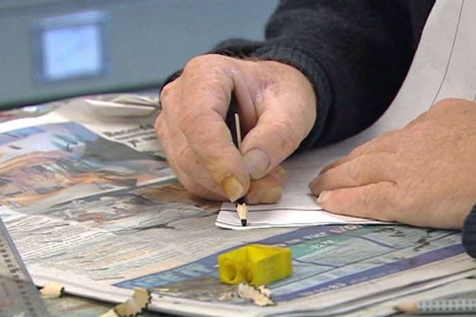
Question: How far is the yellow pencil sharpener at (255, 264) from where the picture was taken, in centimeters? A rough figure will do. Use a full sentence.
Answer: From where the picture was taken, the yellow pencil sharpener at (255, 264) is about 67 centimeters away.

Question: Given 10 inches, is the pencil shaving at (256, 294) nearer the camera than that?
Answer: No

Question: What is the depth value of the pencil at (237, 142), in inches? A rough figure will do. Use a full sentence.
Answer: The pencil at (237, 142) appears at a camera distance of 31 inches.

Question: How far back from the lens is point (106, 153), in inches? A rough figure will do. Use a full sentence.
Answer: In this image, the depth of point (106, 153) is roughly 36 inches.

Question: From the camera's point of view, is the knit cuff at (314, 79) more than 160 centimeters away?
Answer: No

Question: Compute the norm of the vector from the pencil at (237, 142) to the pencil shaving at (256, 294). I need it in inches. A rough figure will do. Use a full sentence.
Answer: The distance separating the pencil at (237, 142) and the pencil shaving at (256, 294) is roughly 6 inches.

